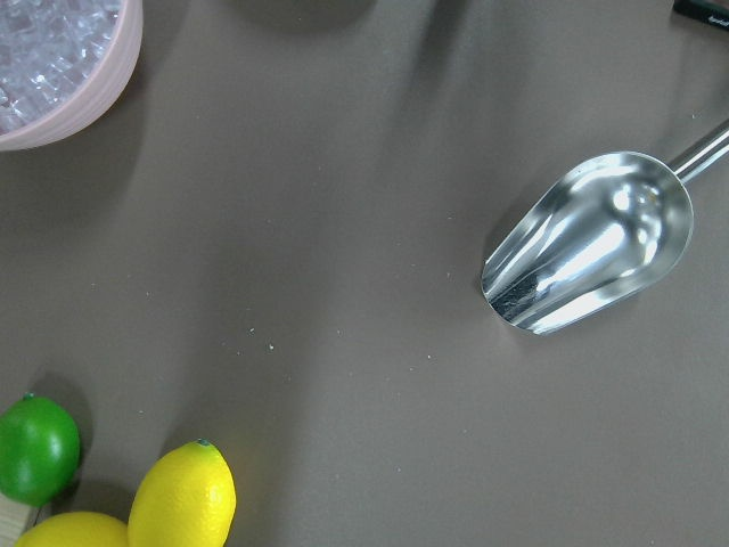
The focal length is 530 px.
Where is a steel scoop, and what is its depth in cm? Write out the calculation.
Position in the image: (608, 230)
Edges: (583, 162), (645, 286)
Apparent size = √((645 - 583)² + (286 - 162)²) = 139 px
Physical size ≈ 9.8 cm
Distance from the camera = focal length · physical size / apparent size = 530 · 9.8 / 139 = 37.4 cm
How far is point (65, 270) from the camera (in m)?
0.39
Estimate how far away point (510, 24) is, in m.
0.40
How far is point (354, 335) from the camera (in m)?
0.39
